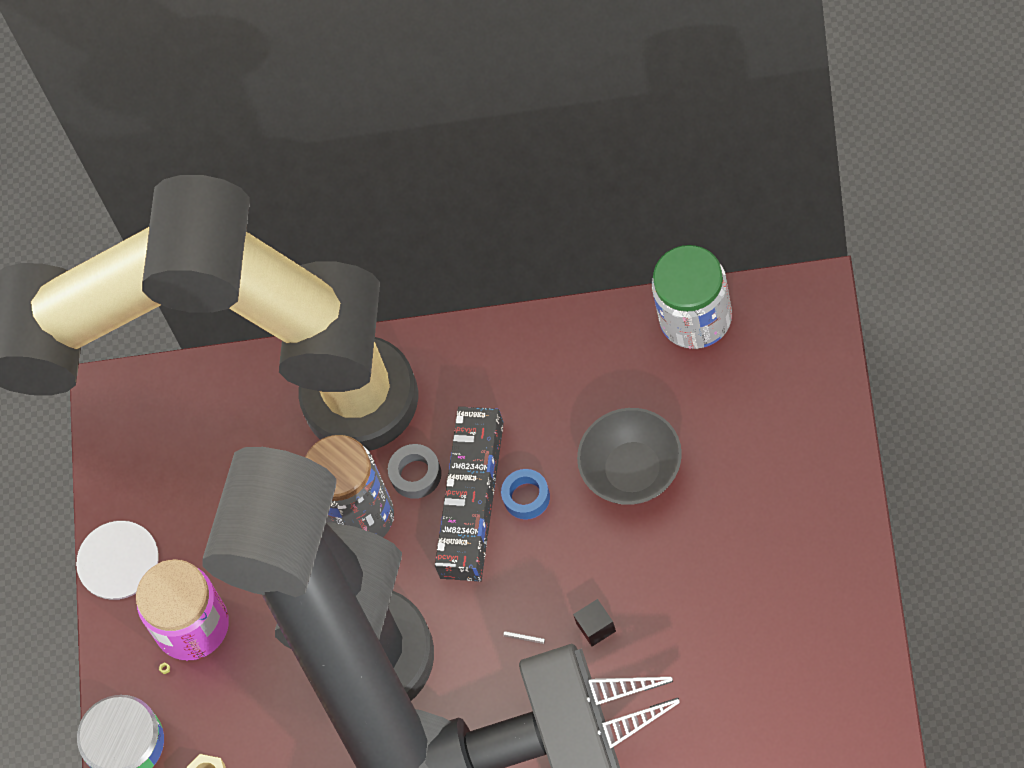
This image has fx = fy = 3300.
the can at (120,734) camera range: 3.37 metres
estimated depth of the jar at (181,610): 3.35 metres
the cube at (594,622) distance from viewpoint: 3.35 metres
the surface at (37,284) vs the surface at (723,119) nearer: the surface at (37,284)
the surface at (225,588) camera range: 3.46 metres
